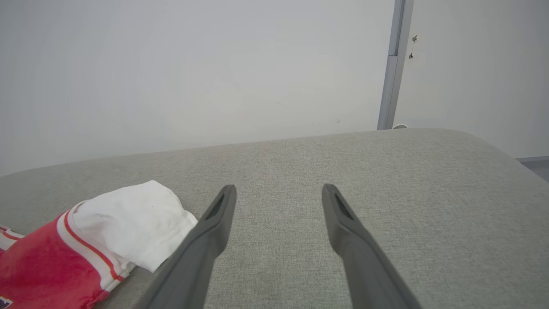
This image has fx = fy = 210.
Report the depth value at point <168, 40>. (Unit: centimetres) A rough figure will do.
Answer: about 46 cm
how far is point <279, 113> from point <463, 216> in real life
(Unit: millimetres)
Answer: about 419 mm
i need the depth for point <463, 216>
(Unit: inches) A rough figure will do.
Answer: about 8 in
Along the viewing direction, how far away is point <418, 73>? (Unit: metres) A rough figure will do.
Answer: about 0.53 m
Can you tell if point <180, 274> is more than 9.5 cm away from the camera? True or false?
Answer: false
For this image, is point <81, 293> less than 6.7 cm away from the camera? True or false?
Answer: false
